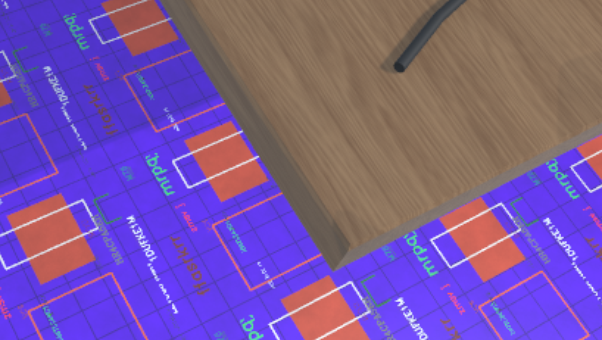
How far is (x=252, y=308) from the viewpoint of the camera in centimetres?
123.0

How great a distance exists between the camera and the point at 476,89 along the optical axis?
39.8 centimetres

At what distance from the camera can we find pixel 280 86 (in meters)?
0.373

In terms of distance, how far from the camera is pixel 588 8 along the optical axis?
44.1 cm

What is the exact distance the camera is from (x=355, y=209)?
349mm

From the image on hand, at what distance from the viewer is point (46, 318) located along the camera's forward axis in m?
1.144

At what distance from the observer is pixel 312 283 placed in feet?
4.187

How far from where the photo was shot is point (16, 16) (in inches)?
55.20
